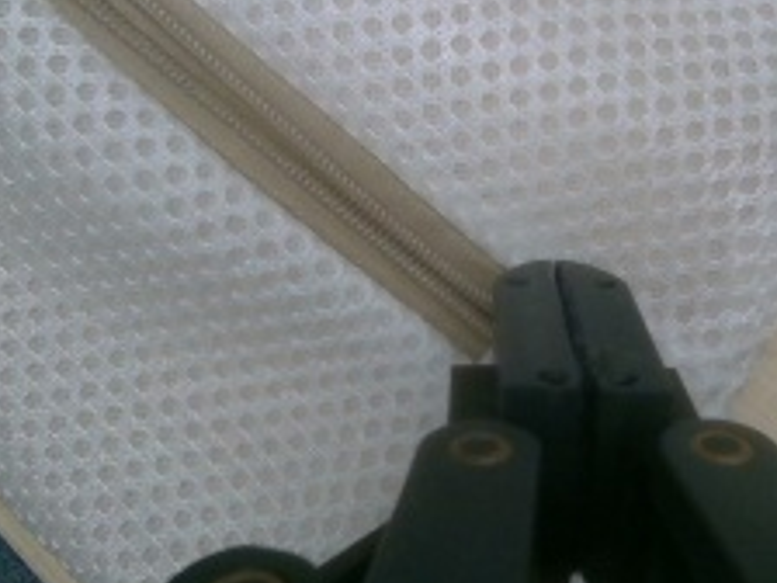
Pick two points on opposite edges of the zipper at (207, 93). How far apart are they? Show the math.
Actual size ~ 1.3 cm
Endpoints: (184, 120), (248, 47)
Apparent size = sqrt((248 - 184)**2 + (120 - 47)**2) = 97 px
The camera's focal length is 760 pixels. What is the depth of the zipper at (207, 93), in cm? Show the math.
Distance = focal length * actual size / apparent size = 760 * 1.3 / 97 = 10.2 cm
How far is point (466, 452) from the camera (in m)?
0.065
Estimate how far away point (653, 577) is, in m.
0.069
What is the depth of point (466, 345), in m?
0.096
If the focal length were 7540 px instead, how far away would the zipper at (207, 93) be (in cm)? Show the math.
Distance = focal length * actual size / apparent size = 7540 * 1.3 / 97 = 101.1 cm
